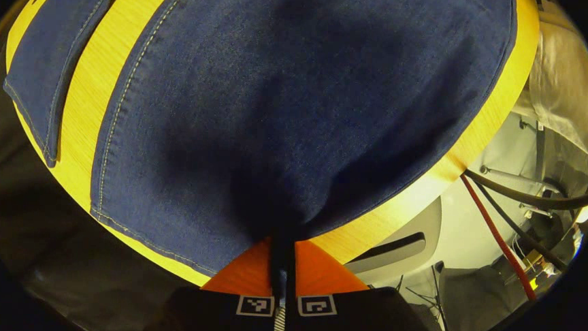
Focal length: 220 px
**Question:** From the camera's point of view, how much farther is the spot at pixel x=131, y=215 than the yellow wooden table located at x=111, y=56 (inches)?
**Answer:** approx. 1.8 in

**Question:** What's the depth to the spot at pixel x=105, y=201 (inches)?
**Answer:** approx. 4.5 in

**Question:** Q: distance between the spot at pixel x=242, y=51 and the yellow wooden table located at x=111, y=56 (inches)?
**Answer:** approx. 3.3 in

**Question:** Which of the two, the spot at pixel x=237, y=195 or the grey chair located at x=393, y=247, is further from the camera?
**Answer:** the grey chair located at x=393, y=247

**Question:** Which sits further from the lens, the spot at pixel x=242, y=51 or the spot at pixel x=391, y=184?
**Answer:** the spot at pixel x=391, y=184

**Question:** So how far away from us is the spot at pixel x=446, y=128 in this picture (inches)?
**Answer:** approx. 3.6 in

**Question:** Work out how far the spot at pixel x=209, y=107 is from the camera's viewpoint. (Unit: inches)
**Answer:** approx. 3.7 in

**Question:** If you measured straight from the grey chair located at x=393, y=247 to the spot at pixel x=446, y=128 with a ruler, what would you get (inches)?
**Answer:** approx. 7.8 in

